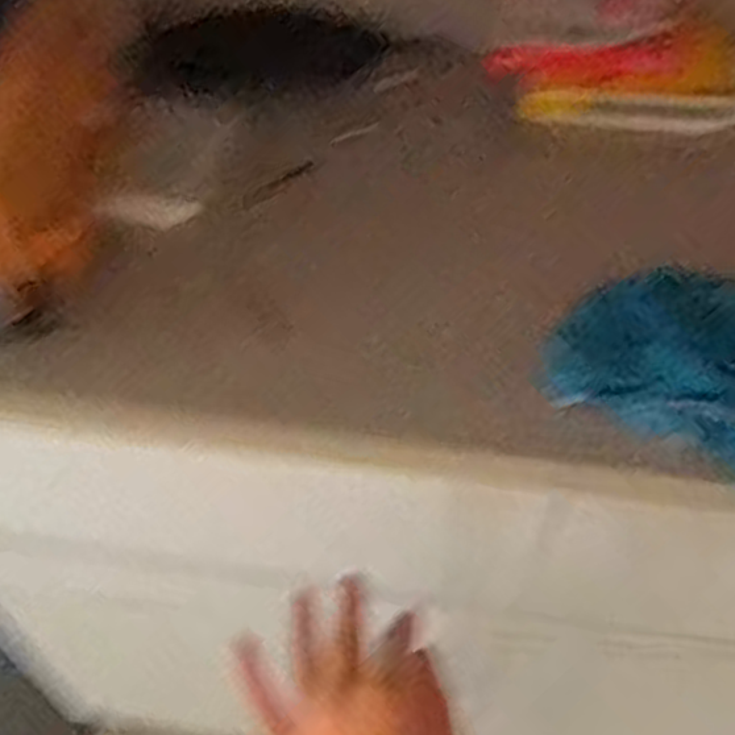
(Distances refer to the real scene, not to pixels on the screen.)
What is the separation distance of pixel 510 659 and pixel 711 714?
0.699ft

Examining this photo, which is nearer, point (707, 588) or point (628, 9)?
point (628, 9)

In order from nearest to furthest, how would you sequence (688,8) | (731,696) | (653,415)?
(653,415) < (688,8) < (731,696)

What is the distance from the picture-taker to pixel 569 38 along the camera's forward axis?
662 mm

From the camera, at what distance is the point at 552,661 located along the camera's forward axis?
1138 mm

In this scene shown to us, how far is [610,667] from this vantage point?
112.3 centimetres

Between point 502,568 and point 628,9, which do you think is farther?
point 502,568

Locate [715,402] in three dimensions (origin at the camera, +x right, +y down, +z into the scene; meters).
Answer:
(0.182, 0.018, 0.543)

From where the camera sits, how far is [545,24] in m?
0.669

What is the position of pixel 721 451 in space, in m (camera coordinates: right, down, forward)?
(0.184, 0.044, 0.540)

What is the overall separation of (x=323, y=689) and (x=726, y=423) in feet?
0.844

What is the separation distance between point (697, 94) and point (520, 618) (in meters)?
0.667

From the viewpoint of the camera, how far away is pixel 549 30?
0.670 metres

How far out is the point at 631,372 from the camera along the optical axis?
552 millimetres

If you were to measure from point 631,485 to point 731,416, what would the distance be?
0.062 metres

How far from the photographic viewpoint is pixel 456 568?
1165mm

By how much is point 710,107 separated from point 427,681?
410 millimetres

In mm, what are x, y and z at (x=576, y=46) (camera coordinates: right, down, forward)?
(135, -208, 662)

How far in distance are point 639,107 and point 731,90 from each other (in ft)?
0.194

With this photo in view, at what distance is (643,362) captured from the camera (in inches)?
21.75

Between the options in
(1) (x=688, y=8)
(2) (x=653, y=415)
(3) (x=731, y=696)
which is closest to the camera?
(2) (x=653, y=415)

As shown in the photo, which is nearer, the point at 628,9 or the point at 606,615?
the point at 628,9

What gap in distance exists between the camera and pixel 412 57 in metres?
0.680
